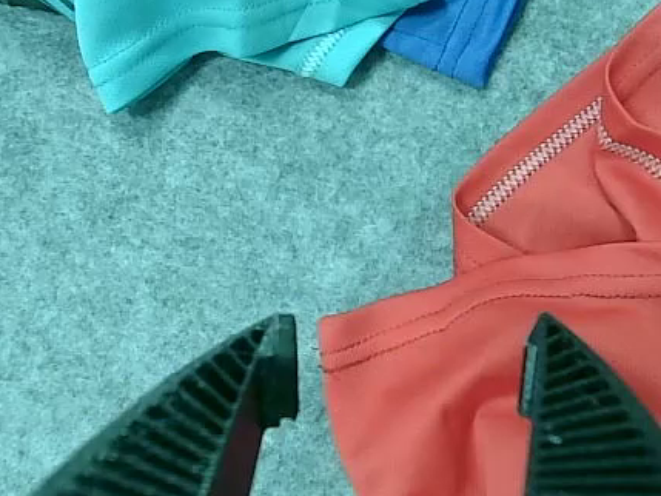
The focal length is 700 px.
point (515, 91) camera range - 0.26m
point (450, 435) distance from point (515, 91) - 0.13m
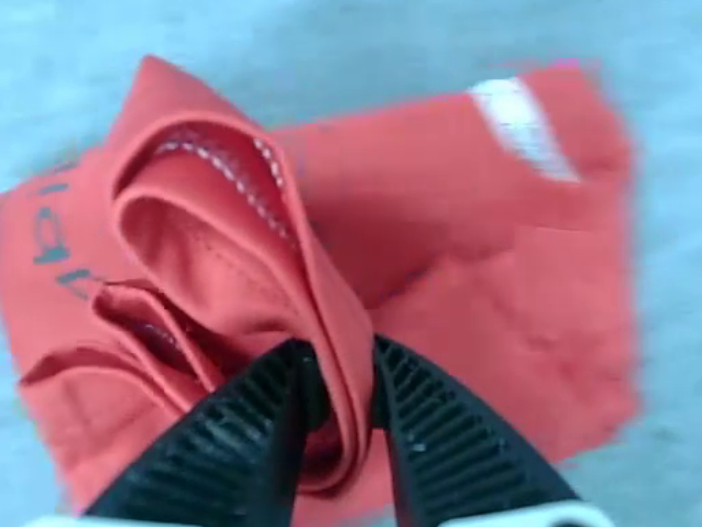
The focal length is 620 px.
the soft red cotton shirt at (494, 259) camera range - 0.20m
the soft red cotton shirt at (494, 259) distance from point (237, 55) - 0.11m
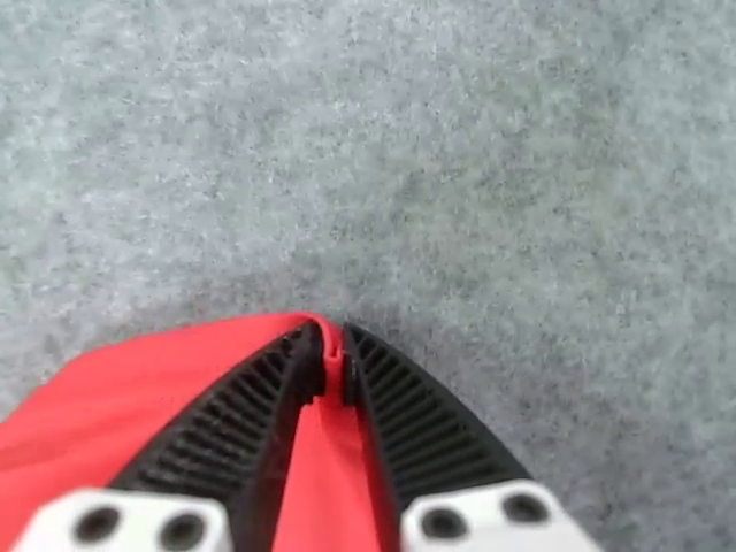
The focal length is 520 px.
the red shirt at (160, 378) camera range - 0.13m
point (443, 422) distance from the red shirt at (160, 378) - 0.08m
